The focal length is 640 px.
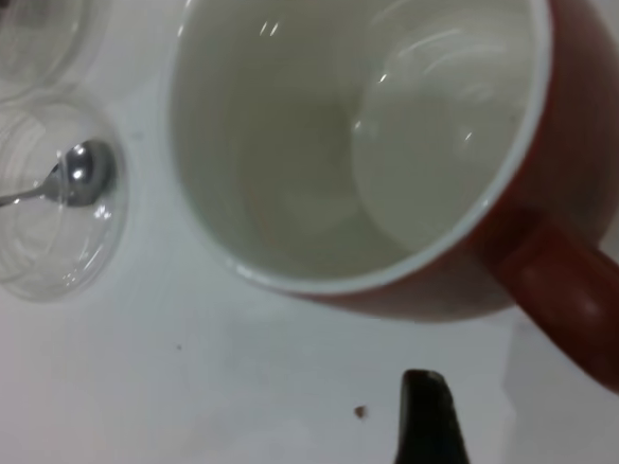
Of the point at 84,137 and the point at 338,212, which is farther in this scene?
the point at 84,137

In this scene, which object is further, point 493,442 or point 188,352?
point 188,352

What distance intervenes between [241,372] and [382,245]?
2.66 inches

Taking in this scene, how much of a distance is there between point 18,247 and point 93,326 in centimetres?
5.8

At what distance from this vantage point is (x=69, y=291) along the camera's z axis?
0.26 m

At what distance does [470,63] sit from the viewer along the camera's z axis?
0.577 feet

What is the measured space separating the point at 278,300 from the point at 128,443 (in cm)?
8.7

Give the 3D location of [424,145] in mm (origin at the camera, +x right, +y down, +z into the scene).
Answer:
(32, -24, 182)

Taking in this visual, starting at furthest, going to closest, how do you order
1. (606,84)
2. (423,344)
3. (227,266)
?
1. (227,266)
2. (423,344)
3. (606,84)

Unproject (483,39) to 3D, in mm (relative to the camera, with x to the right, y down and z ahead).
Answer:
(46, -51, 173)

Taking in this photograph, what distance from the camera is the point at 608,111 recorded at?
0.516 feet

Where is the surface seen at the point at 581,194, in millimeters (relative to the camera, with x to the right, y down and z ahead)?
(65, -9, 156)

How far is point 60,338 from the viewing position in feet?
0.86

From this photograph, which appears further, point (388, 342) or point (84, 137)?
point (84, 137)

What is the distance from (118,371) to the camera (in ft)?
0.80

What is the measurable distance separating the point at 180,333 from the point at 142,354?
0.067ft

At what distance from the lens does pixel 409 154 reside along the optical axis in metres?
0.18

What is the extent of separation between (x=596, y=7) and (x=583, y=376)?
0.09 metres

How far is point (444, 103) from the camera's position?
7.08 inches

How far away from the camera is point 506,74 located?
17.1 centimetres

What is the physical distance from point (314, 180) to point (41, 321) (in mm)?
143

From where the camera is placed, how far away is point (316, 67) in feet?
0.63

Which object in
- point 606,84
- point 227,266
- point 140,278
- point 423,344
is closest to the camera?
point 606,84
